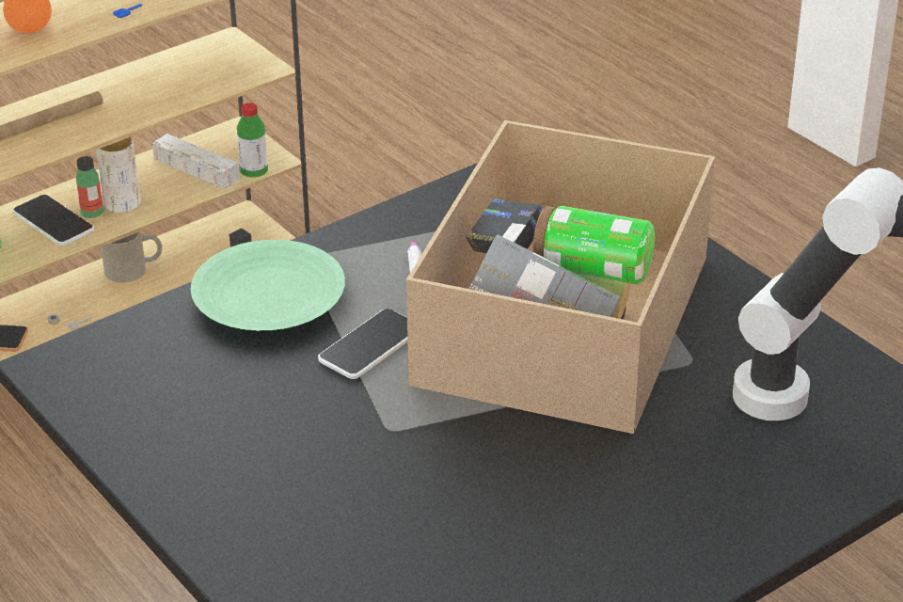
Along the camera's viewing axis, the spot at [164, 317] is 2.61 m out.
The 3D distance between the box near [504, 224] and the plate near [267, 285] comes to 0.36 m.
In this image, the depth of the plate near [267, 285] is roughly 2.66 m.
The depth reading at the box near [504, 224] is 2.51 m.
